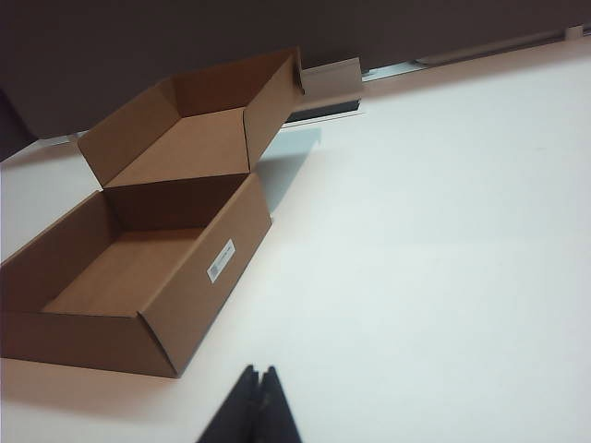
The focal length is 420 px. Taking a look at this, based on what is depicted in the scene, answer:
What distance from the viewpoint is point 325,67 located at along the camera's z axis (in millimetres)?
713

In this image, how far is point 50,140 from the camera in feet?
3.193

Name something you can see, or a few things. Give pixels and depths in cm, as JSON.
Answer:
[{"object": "box", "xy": [139, 278], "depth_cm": 40.2}]

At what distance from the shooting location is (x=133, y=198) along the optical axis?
1.487 feet

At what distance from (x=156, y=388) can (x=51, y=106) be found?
0.853m

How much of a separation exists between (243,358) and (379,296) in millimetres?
105

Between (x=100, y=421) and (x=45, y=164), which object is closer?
(x=100, y=421)

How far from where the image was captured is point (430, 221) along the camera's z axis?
36.2 centimetres

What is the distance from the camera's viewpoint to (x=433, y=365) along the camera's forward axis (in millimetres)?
247

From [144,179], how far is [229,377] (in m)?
0.252

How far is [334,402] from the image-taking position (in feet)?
0.797

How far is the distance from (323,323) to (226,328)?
0.076 m

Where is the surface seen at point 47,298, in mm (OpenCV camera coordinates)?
(-242, 75, 403)

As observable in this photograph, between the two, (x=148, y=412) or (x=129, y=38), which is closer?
(x=148, y=412)

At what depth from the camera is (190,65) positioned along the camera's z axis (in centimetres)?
78.1

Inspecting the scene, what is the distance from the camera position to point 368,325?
0.932 ft

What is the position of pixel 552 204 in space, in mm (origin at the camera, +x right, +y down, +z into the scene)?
(203, -13, 340)

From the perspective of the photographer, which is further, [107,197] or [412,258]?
[107,197]
